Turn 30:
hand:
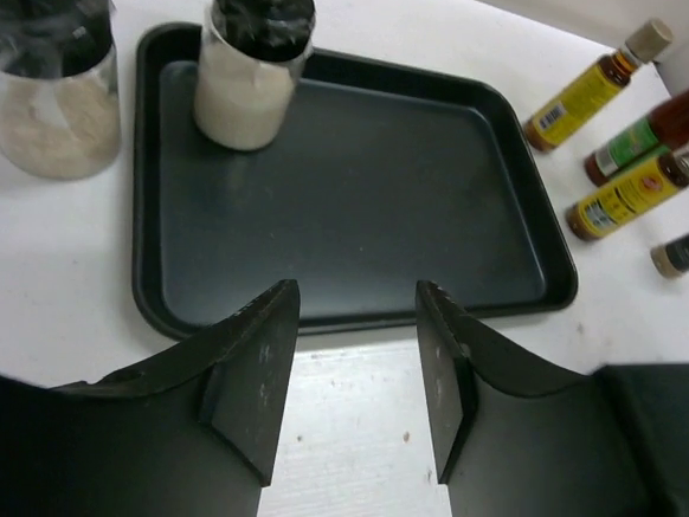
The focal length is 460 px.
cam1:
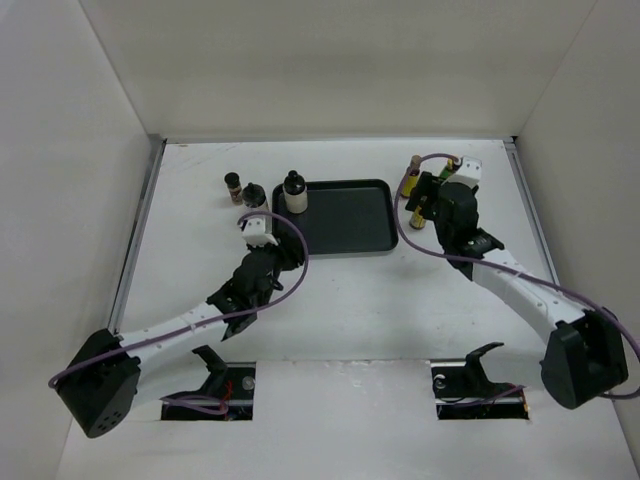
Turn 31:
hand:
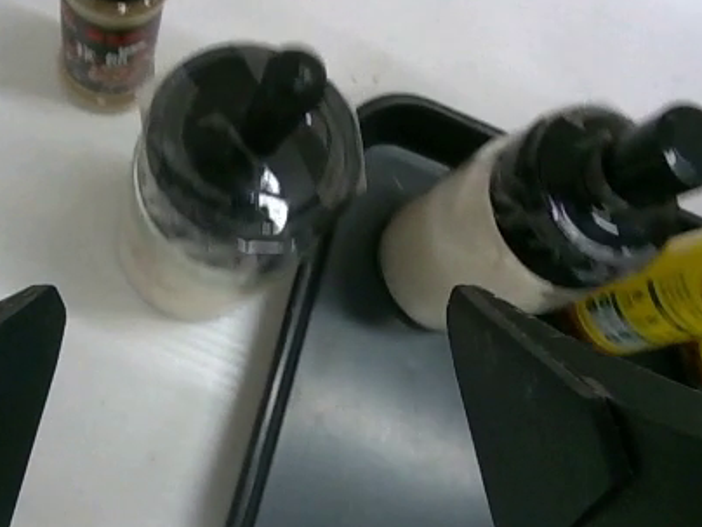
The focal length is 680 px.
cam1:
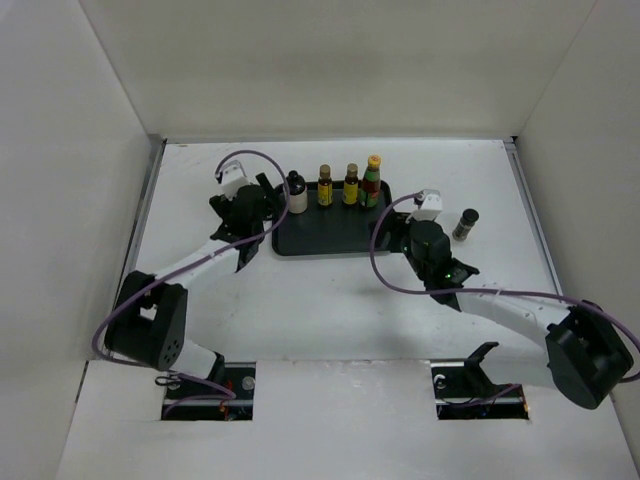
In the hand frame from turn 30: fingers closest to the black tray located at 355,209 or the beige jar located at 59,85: beige jar
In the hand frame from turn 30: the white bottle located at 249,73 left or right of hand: left
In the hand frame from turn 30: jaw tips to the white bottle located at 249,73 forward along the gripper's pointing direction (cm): 16.6
